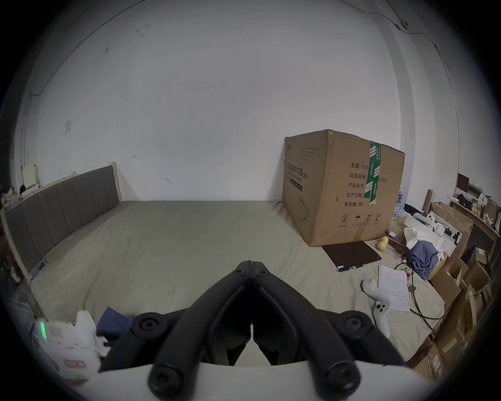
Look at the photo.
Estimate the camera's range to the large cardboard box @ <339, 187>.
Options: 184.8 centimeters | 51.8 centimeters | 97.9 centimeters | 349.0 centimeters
51.8 centimeters

